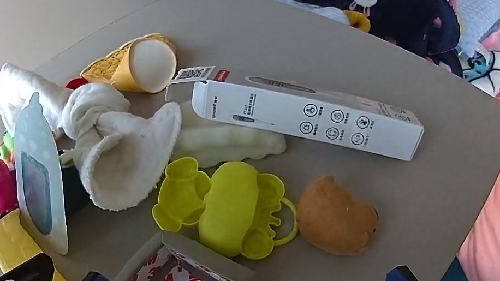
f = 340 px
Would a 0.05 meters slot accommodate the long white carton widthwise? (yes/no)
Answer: Yes
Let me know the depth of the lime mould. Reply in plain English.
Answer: Seen from the camera, the lime mould lies at a depth of 0.176 meters.
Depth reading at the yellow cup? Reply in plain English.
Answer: In this image, the depth of the yellow cup is roughly 0.279 meters.
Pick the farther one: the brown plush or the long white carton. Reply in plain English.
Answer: Looking at the brown plush and the long white carton, the one further back is the long white carton.
